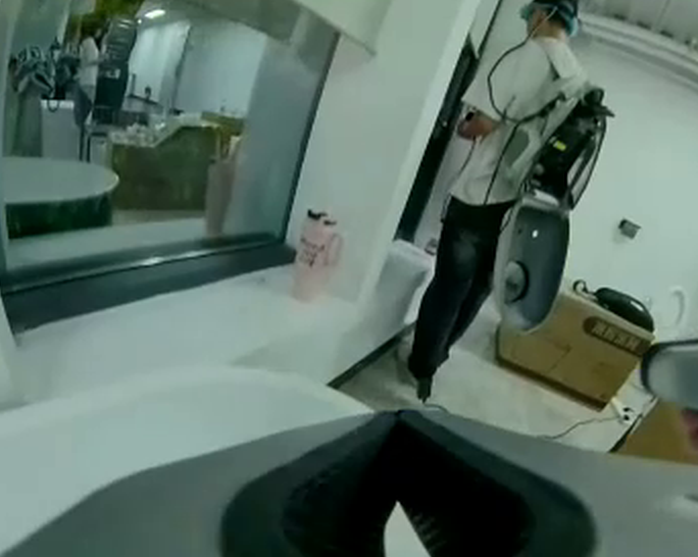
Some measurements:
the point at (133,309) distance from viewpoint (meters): 0.658
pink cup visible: true
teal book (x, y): not in this picture
